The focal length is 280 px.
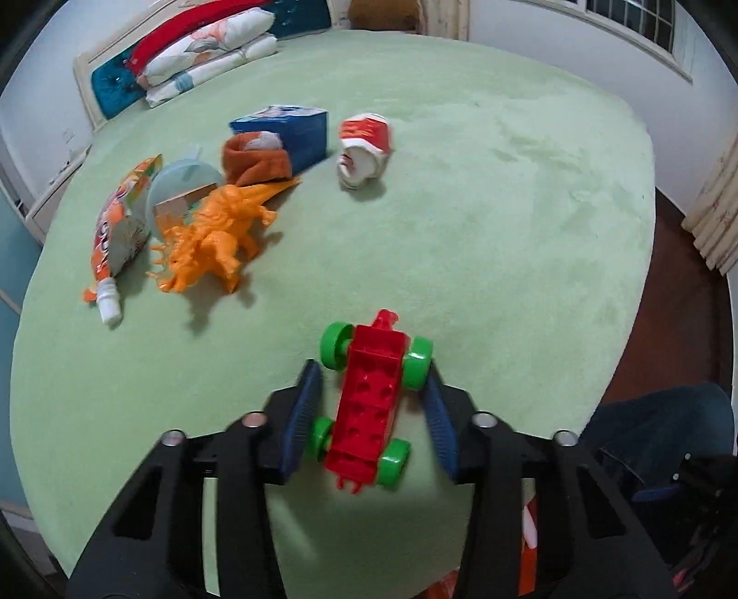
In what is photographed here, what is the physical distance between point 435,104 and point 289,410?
342 millimetres

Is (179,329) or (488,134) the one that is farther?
(488,134)

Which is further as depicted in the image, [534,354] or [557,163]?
[557,163]

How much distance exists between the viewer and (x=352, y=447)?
90mm

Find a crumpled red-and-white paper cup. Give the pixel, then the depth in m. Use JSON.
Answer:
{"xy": [365, 148], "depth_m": 0.147}

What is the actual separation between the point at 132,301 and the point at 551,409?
24.2 cm

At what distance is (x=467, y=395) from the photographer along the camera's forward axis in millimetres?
89

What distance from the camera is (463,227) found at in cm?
15.1

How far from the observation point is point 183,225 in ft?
0.40

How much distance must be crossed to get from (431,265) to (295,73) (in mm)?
606

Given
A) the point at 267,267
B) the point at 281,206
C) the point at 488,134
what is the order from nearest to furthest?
the point at 267,267 < the point at 281,206 < the point at 488,134

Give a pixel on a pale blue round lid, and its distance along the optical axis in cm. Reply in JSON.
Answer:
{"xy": [185, 189], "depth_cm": 14.1}

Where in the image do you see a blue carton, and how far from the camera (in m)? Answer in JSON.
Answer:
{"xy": [291, 134], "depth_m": 0.176}

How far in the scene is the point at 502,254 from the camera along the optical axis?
0.456 ft

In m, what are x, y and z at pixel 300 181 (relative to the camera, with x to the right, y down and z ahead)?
(-0.050, -0.085, 0.189)

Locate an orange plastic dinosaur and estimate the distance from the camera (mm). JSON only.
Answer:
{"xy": [217, 240], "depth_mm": 124}

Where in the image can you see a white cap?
(109, 302)

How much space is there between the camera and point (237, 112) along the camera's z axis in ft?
1.08

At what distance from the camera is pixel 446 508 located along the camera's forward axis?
3.26 inches

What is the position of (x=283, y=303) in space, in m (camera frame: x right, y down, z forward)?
(-0.041, 0.002, 0.132)

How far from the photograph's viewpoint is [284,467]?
0.06 m

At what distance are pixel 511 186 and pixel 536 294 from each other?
0.301 ft
